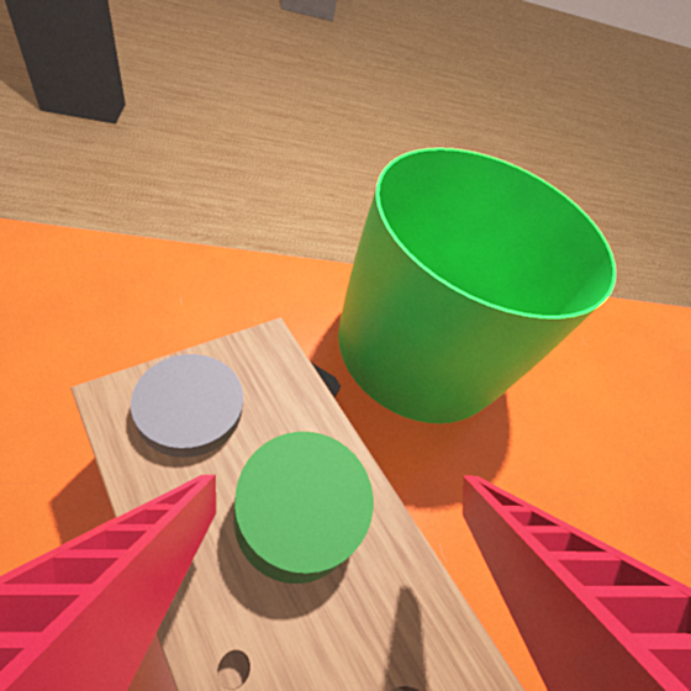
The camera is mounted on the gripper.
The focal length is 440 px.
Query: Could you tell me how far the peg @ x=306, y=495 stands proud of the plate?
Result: 2.1 centimetres.
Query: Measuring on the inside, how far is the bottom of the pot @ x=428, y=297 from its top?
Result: 10.8 centimetres.
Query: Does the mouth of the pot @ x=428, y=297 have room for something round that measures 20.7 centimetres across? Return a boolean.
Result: False
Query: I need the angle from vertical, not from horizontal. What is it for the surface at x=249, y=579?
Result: 90°.
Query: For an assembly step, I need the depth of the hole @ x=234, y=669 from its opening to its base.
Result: 0.9 centimetres.
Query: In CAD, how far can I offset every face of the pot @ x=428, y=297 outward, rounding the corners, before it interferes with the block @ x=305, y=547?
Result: 4.4 centimetres.
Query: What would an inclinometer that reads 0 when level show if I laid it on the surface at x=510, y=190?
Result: 90°.
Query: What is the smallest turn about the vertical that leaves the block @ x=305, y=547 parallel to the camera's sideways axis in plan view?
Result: 57°.
